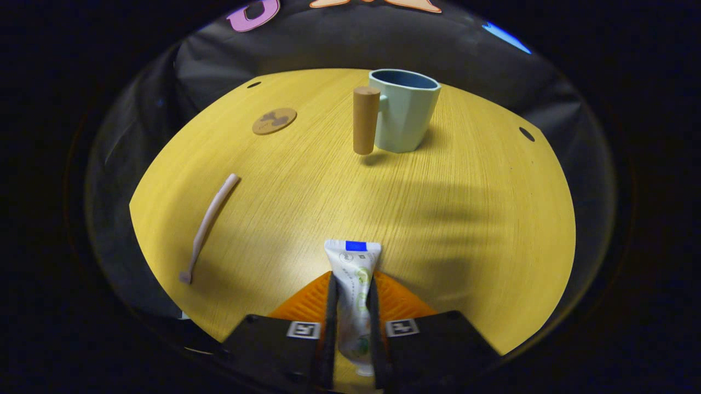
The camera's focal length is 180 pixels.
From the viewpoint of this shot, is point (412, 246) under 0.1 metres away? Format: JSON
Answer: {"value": false}
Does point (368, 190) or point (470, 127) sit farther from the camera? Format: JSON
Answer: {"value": "point (470, 127)"}
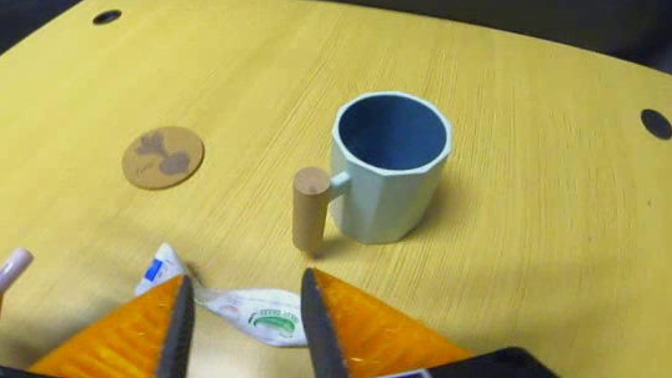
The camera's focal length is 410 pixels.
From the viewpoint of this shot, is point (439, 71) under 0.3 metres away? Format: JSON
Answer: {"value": false}
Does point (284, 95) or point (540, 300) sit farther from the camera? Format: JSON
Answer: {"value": "point (284, 95)"}
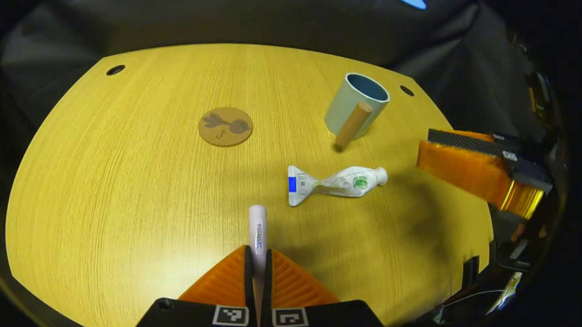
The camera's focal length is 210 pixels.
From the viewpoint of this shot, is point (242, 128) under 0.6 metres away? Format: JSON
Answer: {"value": true}
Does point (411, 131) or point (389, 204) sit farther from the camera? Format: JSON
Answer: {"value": "point (411, 131)"}
